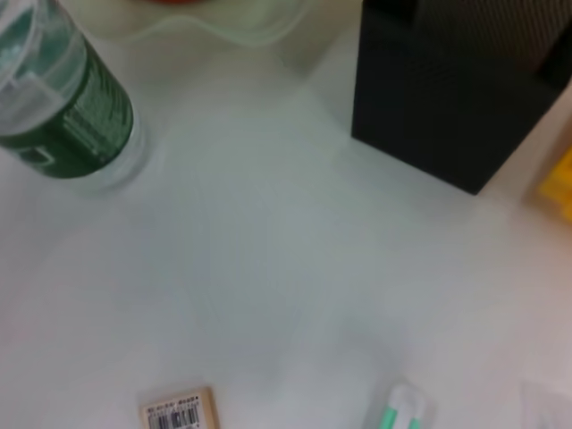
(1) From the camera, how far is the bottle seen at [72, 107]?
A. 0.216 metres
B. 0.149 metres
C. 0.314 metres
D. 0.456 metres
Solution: A
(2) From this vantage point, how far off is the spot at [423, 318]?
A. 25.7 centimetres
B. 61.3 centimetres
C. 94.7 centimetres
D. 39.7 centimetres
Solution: A
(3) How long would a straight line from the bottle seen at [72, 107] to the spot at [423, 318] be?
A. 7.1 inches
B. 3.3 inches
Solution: A
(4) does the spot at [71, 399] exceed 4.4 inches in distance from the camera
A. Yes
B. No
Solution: A
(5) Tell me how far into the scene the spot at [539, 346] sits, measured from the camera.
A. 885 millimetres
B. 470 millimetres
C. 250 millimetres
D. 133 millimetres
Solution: C
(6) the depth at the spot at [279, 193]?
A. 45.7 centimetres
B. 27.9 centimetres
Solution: B
